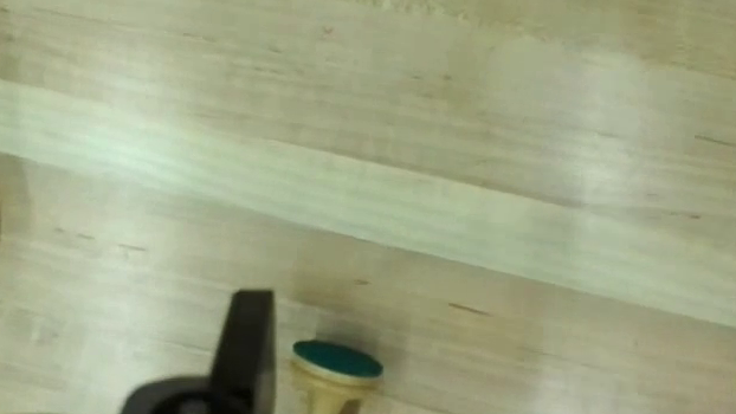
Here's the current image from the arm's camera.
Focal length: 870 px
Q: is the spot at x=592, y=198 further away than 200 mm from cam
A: yes
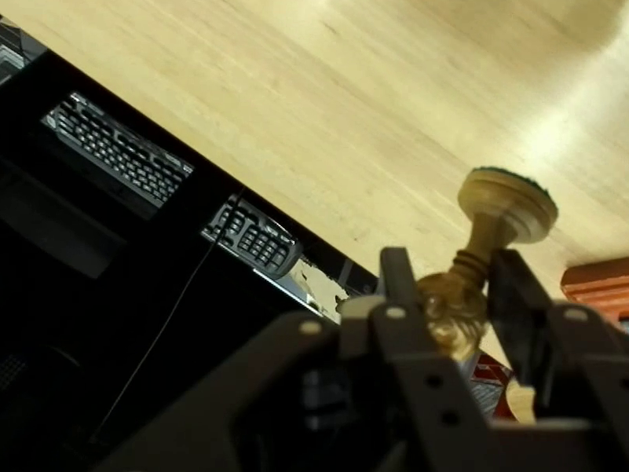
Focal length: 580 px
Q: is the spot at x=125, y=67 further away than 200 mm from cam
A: yes
